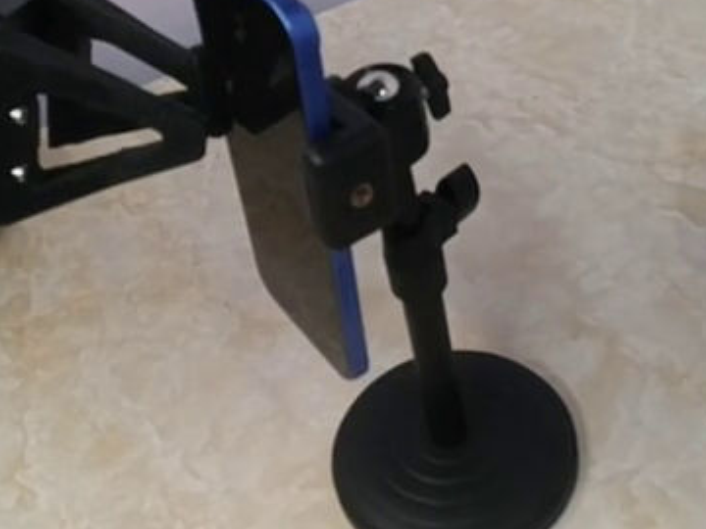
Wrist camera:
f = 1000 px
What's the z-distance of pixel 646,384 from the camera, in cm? 46.5 cm or so.
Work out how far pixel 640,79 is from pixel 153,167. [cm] My estimate is 39.4 cm.
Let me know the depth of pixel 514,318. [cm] Pixel 514,318 sits about 51.0 cm away.
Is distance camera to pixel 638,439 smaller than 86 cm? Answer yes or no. yes
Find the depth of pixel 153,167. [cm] Somewhere near 33.9 cm.
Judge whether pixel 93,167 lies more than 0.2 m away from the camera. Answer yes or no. yes
